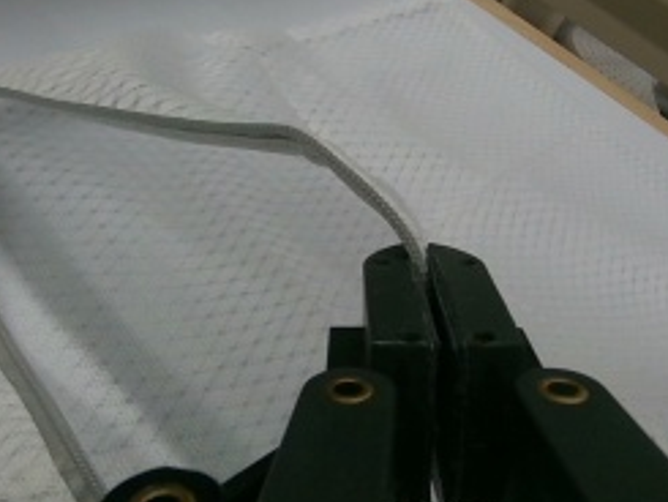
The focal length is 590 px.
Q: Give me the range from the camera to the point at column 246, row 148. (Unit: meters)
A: 0.228 m
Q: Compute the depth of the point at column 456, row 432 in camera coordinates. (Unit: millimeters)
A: 79 mm
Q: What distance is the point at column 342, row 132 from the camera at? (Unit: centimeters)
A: 25.8 cm
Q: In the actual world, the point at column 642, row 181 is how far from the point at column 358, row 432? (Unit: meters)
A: 0.306 m
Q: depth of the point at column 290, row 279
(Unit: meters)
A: 0.196 m
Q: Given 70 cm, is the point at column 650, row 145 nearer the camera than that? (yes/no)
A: Yes
